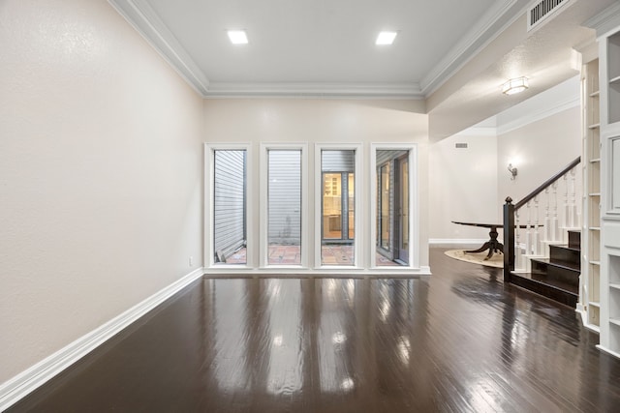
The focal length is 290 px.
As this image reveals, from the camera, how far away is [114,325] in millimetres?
2756

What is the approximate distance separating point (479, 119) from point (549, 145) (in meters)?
2.30

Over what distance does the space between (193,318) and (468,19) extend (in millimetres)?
4437

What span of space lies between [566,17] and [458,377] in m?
3.07

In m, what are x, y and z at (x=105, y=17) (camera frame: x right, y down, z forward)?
(-1.84, -1.70, 2.63)

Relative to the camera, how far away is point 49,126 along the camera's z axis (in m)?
2.08

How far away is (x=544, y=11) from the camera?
101 inches

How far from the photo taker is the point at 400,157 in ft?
17.6

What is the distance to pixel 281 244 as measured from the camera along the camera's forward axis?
5285 millimetres

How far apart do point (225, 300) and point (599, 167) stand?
4.30 m

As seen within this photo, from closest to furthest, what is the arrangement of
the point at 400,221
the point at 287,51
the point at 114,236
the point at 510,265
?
the point at 114,236 → the point at 287,51 → the point at 510,265 → the point at 400,221

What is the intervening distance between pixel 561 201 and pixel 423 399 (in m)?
6.29

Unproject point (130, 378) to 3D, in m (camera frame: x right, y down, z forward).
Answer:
(-1.26, 1.21, 2.05)

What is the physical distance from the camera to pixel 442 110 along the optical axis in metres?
4.92

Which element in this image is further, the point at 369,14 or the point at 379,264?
the point at 379,264

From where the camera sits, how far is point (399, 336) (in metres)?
2.70

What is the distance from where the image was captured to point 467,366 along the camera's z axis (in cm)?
220

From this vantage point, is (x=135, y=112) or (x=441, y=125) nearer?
(x=135, y=112)

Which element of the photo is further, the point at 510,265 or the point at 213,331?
the point at 510,265

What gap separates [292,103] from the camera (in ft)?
16.7

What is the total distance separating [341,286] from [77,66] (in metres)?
3.87

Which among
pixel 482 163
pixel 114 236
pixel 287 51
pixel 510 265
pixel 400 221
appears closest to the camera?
pixel 114 236

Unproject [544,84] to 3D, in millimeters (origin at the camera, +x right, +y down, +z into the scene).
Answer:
(3158, -1641, 3928)
